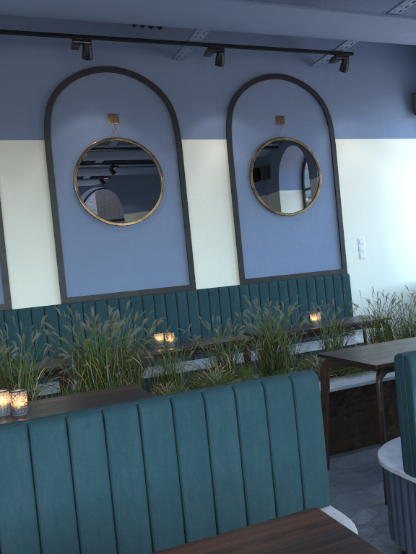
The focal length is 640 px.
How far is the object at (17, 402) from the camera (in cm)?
303.1
